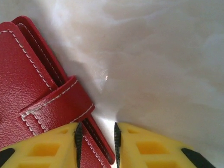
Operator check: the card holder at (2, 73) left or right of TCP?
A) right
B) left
B) left
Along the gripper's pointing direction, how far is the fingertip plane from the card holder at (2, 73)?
0.012 m
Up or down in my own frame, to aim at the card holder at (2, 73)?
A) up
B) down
A) up
